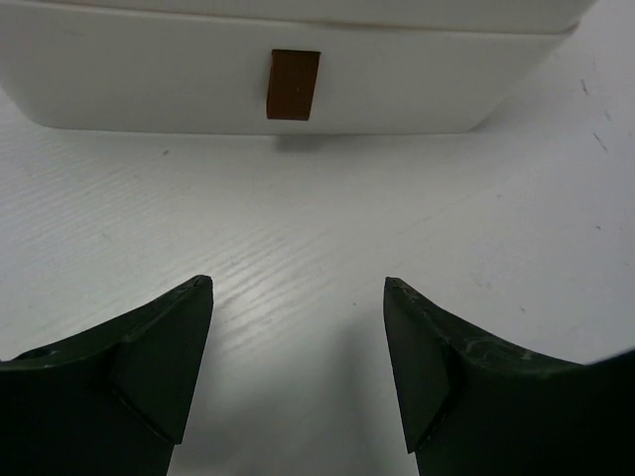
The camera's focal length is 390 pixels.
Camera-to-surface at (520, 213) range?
9.2 in.
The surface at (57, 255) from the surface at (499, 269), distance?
9.0 in.
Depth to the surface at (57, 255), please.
7.0 in.
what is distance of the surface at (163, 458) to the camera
4.1 in.
